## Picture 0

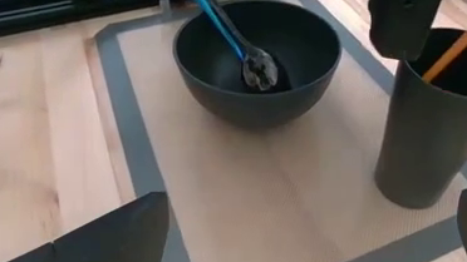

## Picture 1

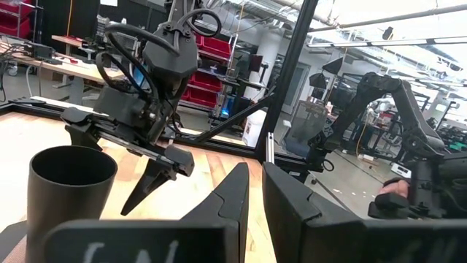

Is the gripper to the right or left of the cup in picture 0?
left
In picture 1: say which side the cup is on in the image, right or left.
left
